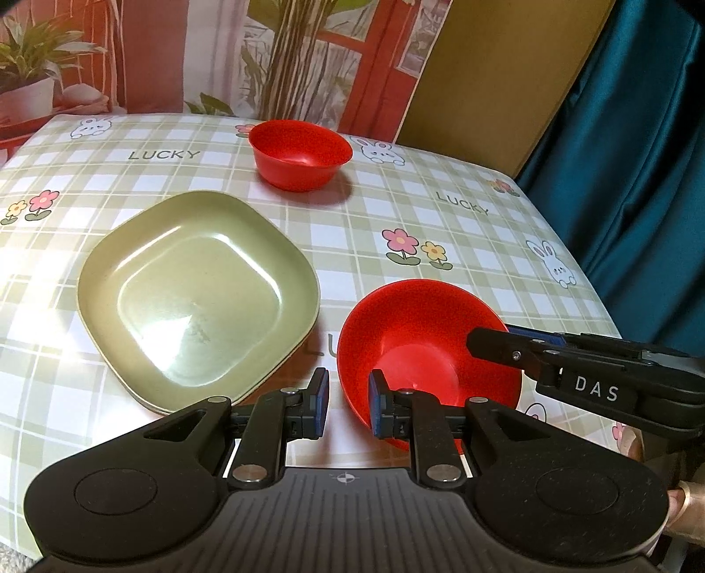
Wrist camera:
<question>the depth at the spot at pixel (560, 390)?
Options: 11.8 centimetres | 25.4 centimetres</question>
<answer>11.8 centimetres</answer>
<question>From the camera, how far is the spot at pixel (486, 411)?
Options: 4.3 centimetres | 8.3 centimetres</question>
<answer>8.3 centimetres</answer>
<question>How far does the camera sit from the spot at pixel (105, 461)?
Options: 3.4 centimetres | 5.2 centimetres</question>
<answer>5.2 centimetres</answer>
<question>Of the spot at pixel (113, 170) and the spot at pixel (301, 409), is the latter farther from the camera?
Options: Yes | No</question>
<answer>No</answer>
<question>At what distance from the camera does the spot at pixel (545, 171) appear?
Options: 57.9 centimetres | 27.6 centimetres</question>
<answer>57.9 centimetres</answer>
